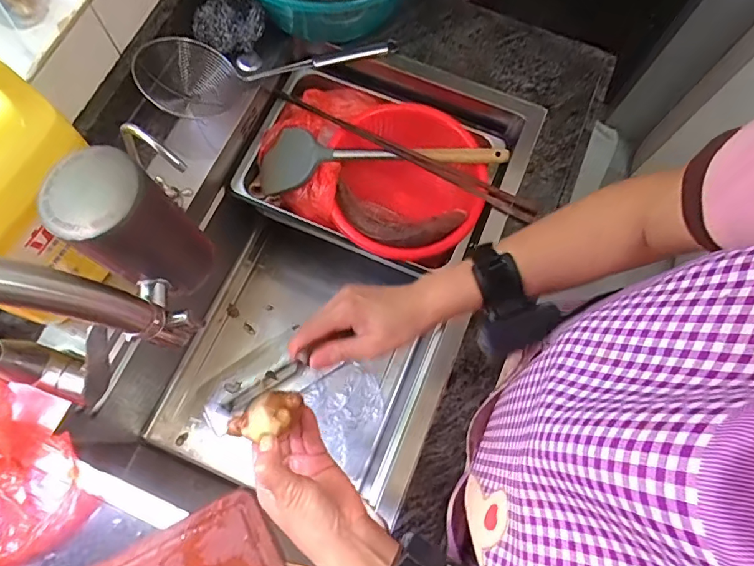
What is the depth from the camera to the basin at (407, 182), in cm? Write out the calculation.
Opposite edges: (407, 103), (407, 261)
Real size parallel to the image plane ~ 22.8 cm
Size in the image = 261 - 103 = 158 px
Focal length ~ 490 px
Distance from the camera = focal length * real size / size in the image = 490 * 22.8 / 158 = 70.7 cm
